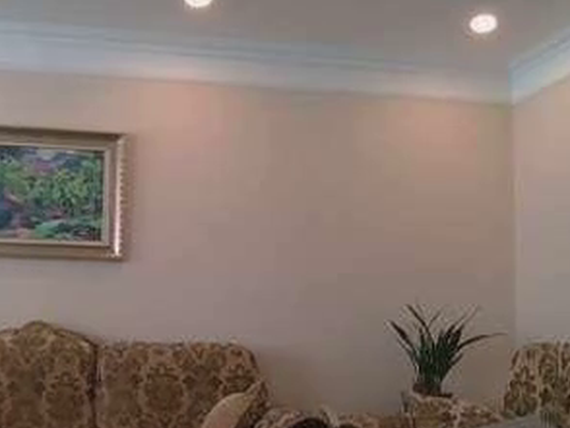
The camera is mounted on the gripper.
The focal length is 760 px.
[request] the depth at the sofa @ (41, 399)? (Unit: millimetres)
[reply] 3152 millimetres.
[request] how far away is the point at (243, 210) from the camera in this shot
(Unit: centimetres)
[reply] 394.9 centimetres.
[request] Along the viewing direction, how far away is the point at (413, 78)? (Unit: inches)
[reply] 173.6 inches.
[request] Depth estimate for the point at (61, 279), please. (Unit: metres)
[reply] 3.577 metres.
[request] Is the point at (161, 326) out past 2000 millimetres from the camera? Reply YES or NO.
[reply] YES.
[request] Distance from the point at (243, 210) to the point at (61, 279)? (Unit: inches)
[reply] 39.3 inches.
